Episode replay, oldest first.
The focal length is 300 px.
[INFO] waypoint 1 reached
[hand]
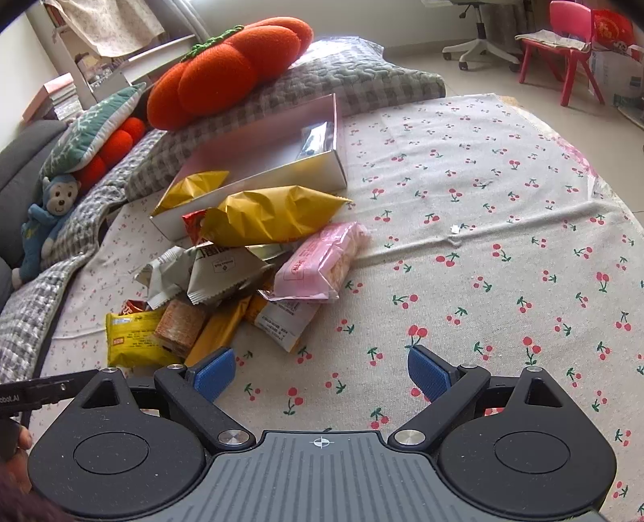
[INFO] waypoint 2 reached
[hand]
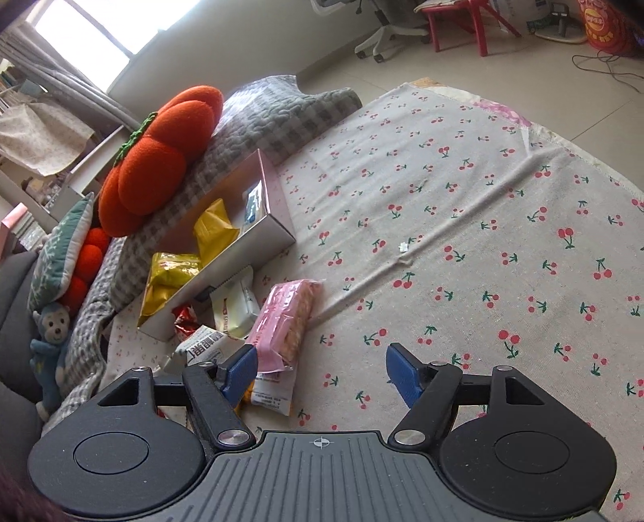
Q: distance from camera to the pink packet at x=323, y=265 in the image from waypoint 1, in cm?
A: 19.1cm
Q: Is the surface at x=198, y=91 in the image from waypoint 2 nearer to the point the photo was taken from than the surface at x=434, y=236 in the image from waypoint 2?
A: no
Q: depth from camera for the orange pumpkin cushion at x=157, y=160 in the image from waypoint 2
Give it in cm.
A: 41.9cm
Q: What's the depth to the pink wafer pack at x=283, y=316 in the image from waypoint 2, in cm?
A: 22.3cm
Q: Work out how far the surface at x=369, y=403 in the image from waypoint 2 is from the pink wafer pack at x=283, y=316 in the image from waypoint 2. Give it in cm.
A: 8.9cm
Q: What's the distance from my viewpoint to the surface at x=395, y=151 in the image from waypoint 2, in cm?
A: 31.1cm
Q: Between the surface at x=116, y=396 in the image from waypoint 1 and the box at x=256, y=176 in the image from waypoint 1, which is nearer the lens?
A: the surface at x=116, y=396 in the image from waypoint 1
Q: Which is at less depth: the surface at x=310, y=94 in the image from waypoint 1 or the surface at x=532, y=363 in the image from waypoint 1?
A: the surface at x=532, y=363 in the image from waypoint 1
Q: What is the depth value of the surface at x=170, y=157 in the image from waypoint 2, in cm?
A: 42.8cm
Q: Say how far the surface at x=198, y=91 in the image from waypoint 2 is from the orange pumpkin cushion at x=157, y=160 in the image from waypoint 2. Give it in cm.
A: 18.9cm
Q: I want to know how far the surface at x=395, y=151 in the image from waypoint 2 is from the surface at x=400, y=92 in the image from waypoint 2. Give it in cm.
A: 16.7cm
